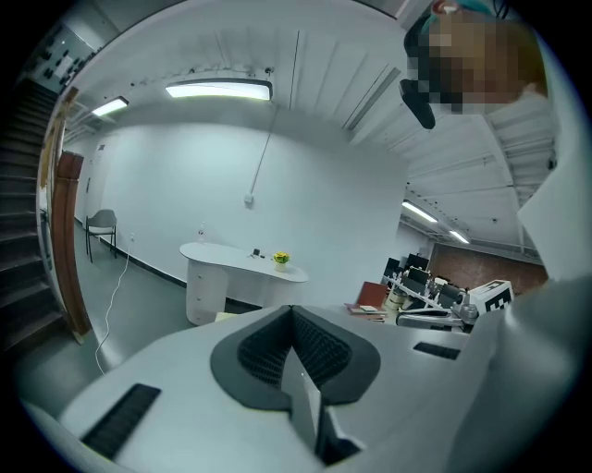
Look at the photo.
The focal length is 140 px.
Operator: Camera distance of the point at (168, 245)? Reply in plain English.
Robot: The camera sees the point at (168, 245) at a depth of 1.440 m.
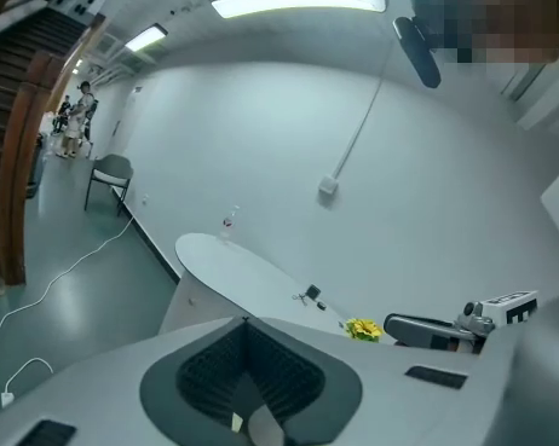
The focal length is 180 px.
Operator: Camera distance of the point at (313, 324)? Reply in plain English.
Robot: The camera sees the point at (313, 324) at a depth of 0.726 m.
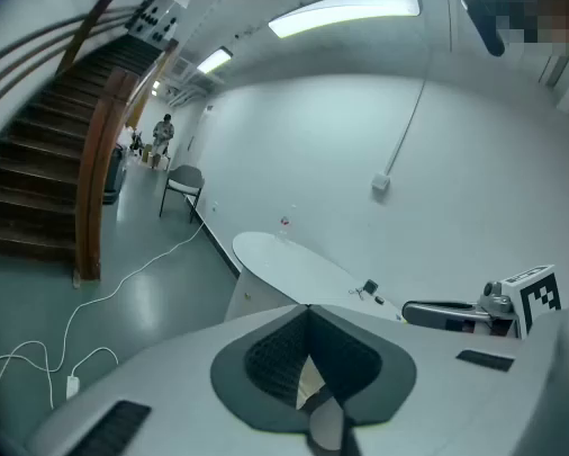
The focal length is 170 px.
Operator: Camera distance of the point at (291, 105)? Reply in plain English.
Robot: The camera sees the point at (291, 105) at a depth of 1.838 m.
